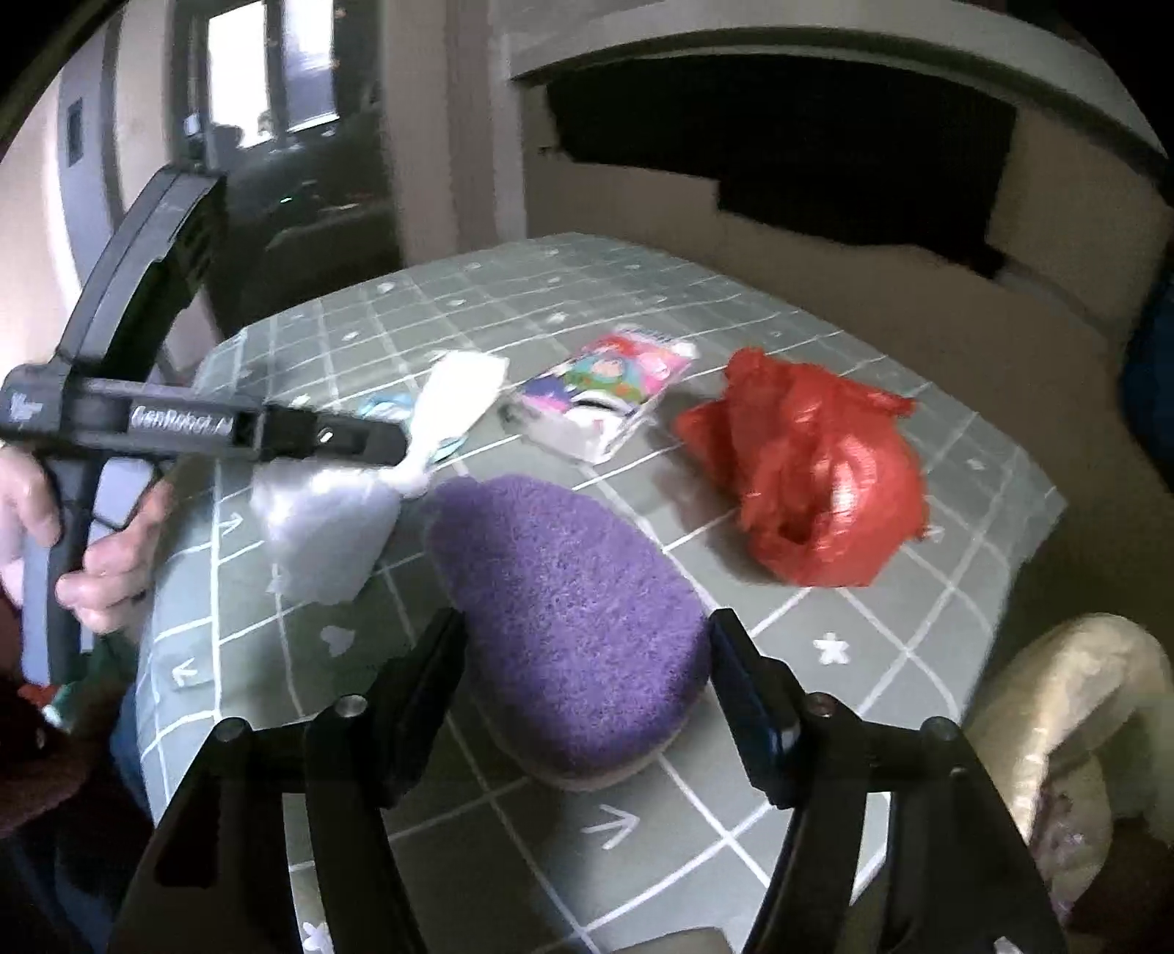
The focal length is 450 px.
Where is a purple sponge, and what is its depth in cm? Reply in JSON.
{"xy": [588, 647], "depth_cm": 10.1}
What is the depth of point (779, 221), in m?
0.35
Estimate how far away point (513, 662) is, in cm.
9.9
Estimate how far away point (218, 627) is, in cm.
13.8
